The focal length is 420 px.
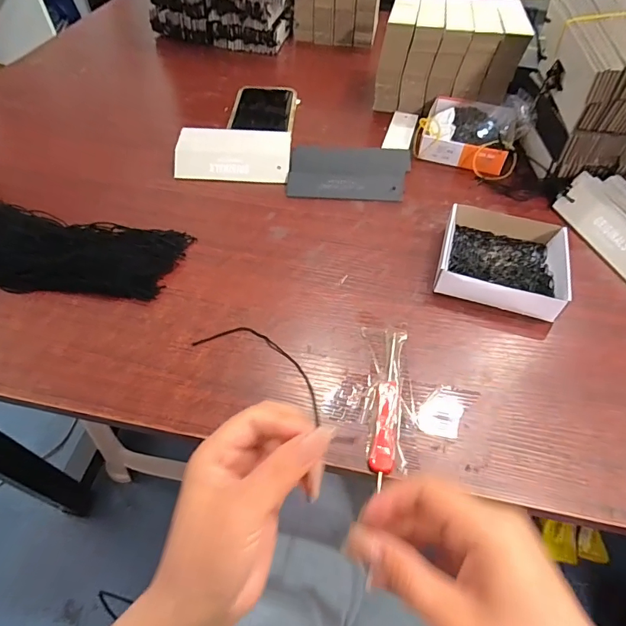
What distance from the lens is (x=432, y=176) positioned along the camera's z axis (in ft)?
1.585

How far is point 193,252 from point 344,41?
21.30 inches

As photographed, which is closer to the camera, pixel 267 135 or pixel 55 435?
pixel 267 135

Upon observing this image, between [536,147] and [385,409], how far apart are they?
37.8cm

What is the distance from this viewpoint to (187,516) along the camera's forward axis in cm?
20.1

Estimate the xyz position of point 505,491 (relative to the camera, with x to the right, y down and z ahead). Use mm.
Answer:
(123, 114, 267)

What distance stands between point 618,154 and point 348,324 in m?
0.351

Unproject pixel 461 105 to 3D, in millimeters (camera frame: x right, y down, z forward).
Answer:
(189, -266, 532)

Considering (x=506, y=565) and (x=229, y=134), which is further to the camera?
(x=229, y=134)

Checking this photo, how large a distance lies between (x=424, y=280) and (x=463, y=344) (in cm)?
7.4

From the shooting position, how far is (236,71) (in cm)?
64.2

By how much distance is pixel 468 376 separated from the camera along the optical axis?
1.040ft

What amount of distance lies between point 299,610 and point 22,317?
330 mm

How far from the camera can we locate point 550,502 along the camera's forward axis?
0.262m

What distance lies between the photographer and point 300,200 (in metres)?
0.450

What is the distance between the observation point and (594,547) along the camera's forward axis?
2.883 ft

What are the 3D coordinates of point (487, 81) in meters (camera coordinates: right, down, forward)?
(0.218, -0.289, 0.521)

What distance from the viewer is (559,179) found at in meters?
0.460

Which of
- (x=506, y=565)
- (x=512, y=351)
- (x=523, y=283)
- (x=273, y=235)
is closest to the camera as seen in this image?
(x=506, y=565)

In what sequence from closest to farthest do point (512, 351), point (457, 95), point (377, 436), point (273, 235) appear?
point (377, 436)
point (512, 351)
point (273, 235)
point (457, 95)

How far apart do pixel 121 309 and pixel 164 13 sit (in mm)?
585

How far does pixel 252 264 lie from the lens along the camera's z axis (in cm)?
39.0

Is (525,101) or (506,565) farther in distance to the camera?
(525,101)
